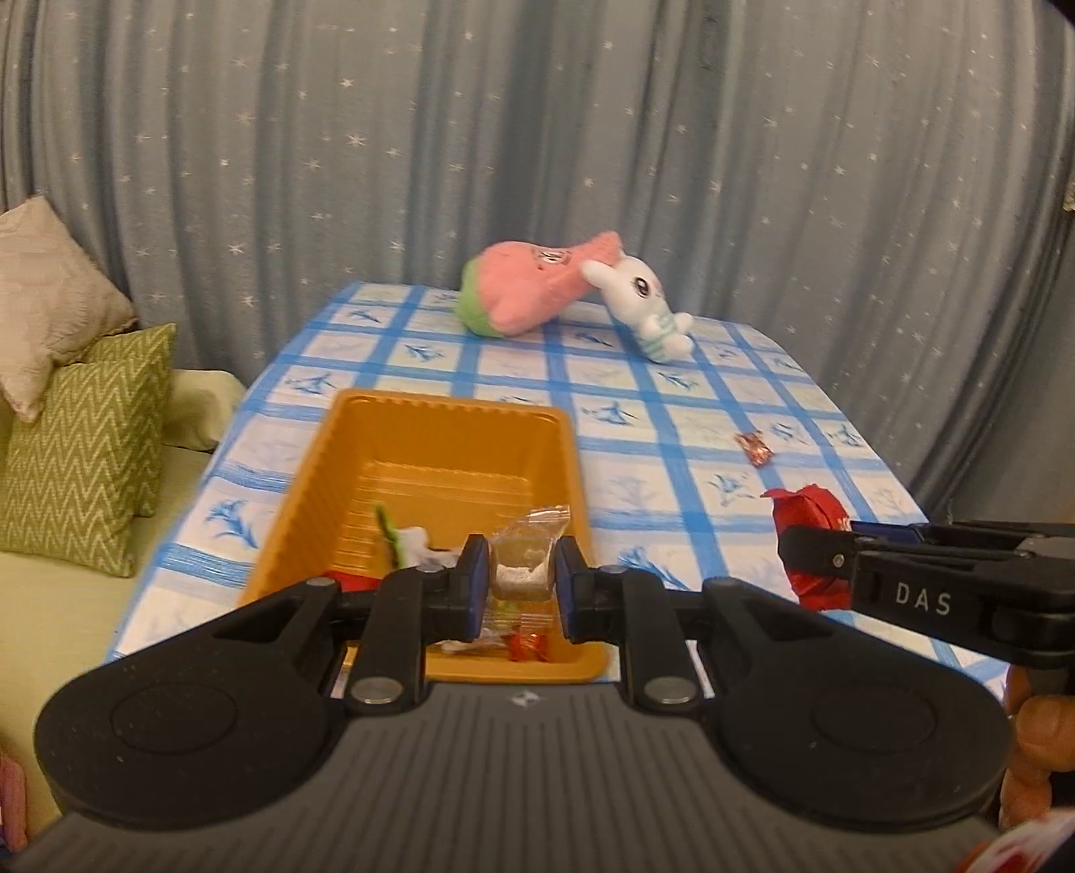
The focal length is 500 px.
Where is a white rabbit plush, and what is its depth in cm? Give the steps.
Location: (629, 286)
Endpoints: (610, 266), (687, 358)
Apparent size = √((687 - 610)² + (358 - 266)²) = 120 px
Actual size ≈ 16.7 cm
Depth = focal length · actual size / apparent size = 500 · 16.7 / 120 = 69.6 cm
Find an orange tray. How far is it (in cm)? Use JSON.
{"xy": [453, 468], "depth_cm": 46.9}
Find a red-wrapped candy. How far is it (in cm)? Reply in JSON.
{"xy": [811, 508], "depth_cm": 19.3}
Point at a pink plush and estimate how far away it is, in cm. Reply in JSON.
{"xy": [517, 286], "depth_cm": 65.1}
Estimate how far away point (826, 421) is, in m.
0.636
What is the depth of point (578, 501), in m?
0.363
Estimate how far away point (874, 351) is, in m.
1.051
